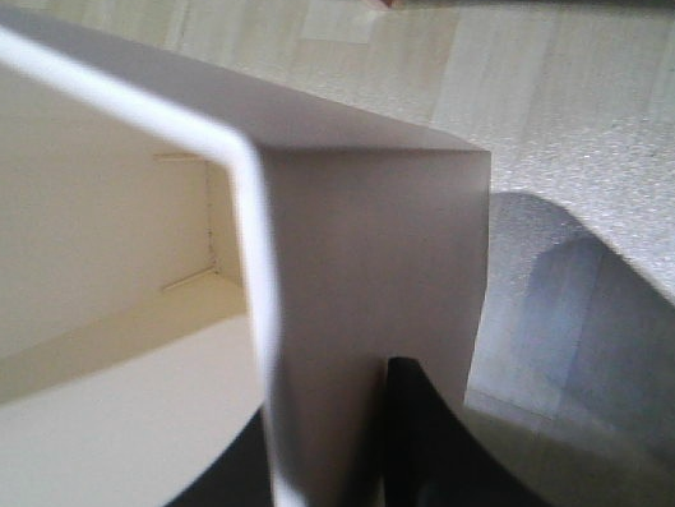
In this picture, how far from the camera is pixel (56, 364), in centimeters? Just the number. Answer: 39.6
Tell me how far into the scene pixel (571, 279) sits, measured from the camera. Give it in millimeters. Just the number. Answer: 738
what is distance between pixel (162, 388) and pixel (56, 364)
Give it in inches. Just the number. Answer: 2.7
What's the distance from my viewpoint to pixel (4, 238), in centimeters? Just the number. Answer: 37.8
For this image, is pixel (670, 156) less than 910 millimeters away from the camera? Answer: yes
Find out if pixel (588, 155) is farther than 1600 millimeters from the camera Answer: no
